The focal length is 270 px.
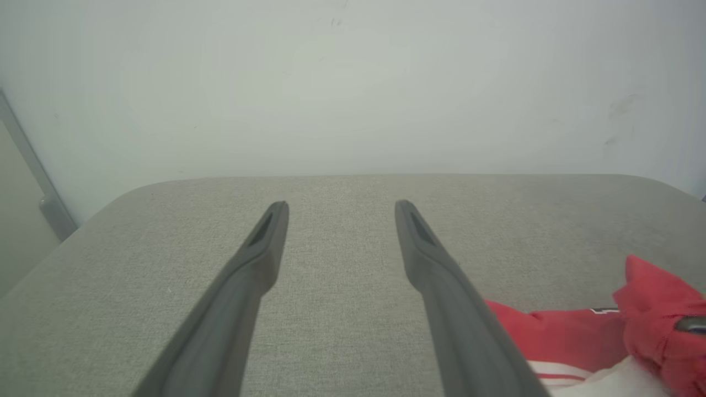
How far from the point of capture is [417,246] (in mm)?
80

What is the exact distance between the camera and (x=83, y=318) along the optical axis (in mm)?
247

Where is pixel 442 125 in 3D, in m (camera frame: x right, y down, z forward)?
(0.215, -0.149, 0.643)

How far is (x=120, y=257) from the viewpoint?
318 millimetres

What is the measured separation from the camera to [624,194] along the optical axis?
1.491 ft

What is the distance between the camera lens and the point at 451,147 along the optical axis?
674 mm

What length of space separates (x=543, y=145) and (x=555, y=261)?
48.6 centimetres

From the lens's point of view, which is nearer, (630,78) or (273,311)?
(273,311)

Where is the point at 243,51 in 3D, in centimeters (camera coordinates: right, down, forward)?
(-21.7, -27.6, 54.1)

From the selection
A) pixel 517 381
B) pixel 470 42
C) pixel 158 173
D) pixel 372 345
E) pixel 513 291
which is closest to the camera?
pixel 517 381

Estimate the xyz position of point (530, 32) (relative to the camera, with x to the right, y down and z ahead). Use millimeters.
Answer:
(371, -324, 550)

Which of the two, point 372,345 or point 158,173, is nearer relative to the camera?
point 372,345

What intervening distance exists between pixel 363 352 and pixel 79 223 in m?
0.944

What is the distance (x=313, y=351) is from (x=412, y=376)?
0.082 meters

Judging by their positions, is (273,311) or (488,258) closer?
(273,311)

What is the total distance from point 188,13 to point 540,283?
0.705m

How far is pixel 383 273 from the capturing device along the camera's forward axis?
0.294 meters

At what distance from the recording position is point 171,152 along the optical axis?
64.6 centimetres

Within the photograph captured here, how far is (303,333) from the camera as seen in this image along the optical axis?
0.238 m

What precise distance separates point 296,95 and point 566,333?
22.79 inches

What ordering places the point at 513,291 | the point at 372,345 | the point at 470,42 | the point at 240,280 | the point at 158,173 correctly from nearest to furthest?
the point at 240,280 → the point at 372,345 → the point at 513,291 → the point at 470,42 → the point at 158,173

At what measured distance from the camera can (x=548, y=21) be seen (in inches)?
21.29

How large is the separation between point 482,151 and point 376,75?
0.331 meters
